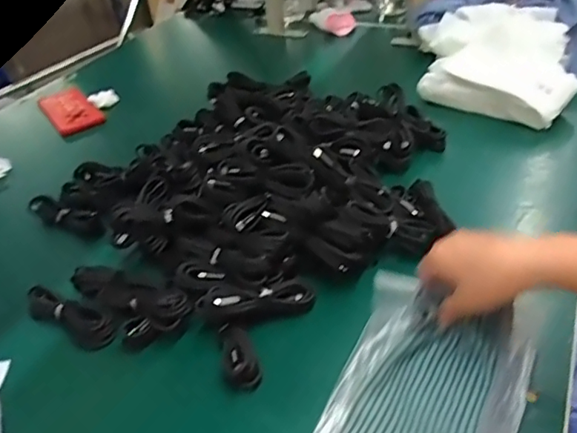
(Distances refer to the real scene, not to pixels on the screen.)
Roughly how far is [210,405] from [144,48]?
2.445m

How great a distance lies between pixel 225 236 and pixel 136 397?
0.180 meters

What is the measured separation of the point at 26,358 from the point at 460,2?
0.921 m

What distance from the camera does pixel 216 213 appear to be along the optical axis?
1.979 ft

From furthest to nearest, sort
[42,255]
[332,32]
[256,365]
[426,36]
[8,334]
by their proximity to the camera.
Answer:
1. [332,32]
2. [426,36]
3. [42,255]
4. [8,334]
5. [256,365]

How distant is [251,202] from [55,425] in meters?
0.288

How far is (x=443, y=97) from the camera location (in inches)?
33.45

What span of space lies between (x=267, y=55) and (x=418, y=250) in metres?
0.895

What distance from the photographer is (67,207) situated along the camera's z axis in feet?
2.375

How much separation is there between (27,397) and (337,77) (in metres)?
0.958

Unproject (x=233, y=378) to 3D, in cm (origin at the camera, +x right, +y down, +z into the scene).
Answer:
(-4.8, 14.2, 47.4)

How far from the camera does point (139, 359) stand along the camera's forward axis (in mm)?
530

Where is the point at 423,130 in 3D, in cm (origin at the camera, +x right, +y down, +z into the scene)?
(18.8, -11.9, 75.1)

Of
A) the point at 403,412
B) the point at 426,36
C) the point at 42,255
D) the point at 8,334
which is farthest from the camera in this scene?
the point at 426,36

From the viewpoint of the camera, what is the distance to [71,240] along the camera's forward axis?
69.7 cm

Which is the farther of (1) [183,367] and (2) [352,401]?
(1) [183,367]

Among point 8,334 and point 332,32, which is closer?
point 8,334

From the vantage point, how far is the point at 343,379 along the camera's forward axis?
480 millimetres

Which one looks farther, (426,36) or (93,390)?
(426,36)

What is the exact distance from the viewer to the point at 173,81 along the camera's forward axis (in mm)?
2732

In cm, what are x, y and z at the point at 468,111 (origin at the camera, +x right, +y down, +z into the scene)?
(27.9, -16.3, 84.1)

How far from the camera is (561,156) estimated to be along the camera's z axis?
72.3 cm

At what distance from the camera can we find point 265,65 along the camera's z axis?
1.396 meters
